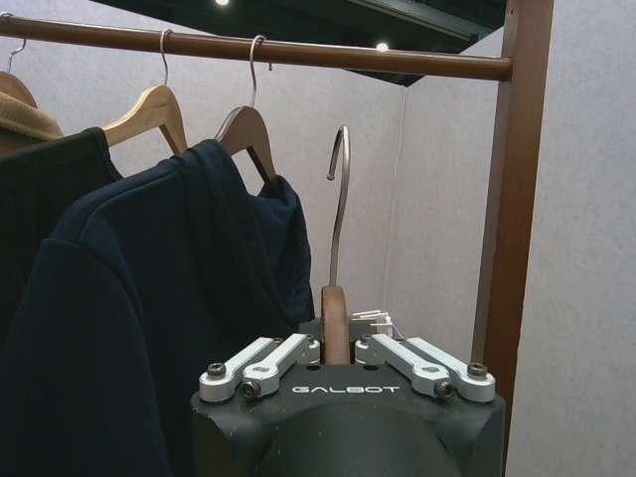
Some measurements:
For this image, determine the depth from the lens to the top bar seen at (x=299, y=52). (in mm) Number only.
446
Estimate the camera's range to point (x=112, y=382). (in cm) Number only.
22.2
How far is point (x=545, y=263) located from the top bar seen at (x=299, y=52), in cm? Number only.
88.2
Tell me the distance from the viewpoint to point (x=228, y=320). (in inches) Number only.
14.6
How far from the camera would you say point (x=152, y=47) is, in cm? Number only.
45.1
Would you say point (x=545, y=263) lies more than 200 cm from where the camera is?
no
